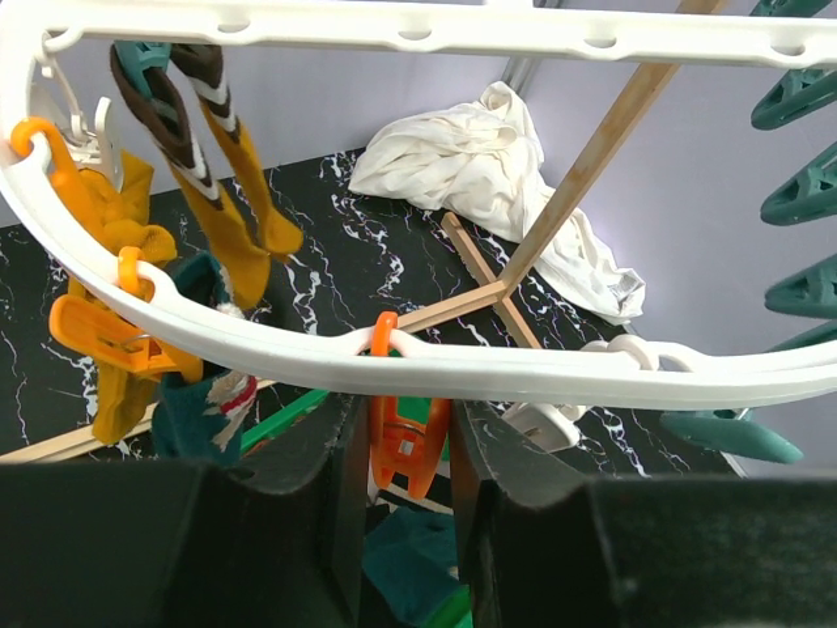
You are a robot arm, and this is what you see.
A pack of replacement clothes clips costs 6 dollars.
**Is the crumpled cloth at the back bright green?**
No, it is white.

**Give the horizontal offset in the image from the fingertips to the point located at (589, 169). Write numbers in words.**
right six inches

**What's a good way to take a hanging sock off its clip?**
Squeeze the clip open first, then lift gently.

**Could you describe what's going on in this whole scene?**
A white plastic hanging frame with orange, white and teal clips stretches across the view, with mustard-yellow and dark striped socks or similar knitted items hanging on the left. Behind it, a wooden stand and a crumpled white cloth sit on a black surface with white marble-like veins. Two dark gripper fingers reach in from the bottom, around an orange clip.

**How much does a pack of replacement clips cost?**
A pack costs 6 dollars.

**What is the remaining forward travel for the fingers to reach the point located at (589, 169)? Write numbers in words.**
thirteen inches

